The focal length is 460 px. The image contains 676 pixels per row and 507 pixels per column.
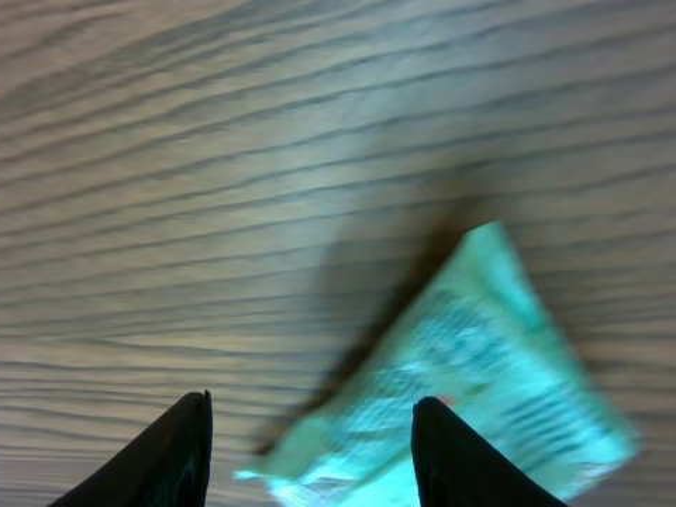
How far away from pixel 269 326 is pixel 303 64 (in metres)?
0.093

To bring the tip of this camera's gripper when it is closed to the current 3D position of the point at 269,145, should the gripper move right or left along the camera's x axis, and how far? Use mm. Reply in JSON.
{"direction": "left", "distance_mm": 19}

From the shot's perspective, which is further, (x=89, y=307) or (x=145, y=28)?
(x=89, y=307)

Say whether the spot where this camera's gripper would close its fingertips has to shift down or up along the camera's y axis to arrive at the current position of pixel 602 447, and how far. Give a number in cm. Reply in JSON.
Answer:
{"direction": "down", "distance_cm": 2.7}

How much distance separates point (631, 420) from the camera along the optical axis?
6.22 inches

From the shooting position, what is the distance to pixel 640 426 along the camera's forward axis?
0.158 metres

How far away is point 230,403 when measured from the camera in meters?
0.179

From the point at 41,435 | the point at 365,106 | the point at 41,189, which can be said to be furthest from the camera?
the point at 41,435

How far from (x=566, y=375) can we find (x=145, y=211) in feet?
0.512

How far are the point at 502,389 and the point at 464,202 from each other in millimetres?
62

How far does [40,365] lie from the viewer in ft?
0.616

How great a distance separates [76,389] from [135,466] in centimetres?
15.3

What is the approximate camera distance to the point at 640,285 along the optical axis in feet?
0.489

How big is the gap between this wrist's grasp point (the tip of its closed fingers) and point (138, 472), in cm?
4.1

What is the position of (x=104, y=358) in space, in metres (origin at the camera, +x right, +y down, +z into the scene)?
(-0.096, 0.043, 0.182)

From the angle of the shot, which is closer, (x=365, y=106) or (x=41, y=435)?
(x=365, y=106)

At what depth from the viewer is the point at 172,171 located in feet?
0.534

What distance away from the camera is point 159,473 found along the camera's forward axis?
6.5 centimetres

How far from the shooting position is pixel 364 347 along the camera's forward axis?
0.545 feet

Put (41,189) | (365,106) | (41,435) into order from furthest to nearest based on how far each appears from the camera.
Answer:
(41,435) → (41,189) → (365,106)

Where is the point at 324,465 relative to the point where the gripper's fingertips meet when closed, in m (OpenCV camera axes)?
(0.000, 0.043, 0.072)

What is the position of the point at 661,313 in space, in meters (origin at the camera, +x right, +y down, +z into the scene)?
(0.103, 0.019, 0.150)

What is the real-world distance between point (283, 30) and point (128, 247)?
9.7 centimetres

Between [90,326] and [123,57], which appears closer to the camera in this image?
[123,57]

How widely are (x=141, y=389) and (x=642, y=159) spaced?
19.6 cm

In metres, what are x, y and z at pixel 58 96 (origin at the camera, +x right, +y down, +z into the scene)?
(-0.104, -0.058, 0.163)

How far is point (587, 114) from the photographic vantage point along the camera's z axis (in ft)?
0.464
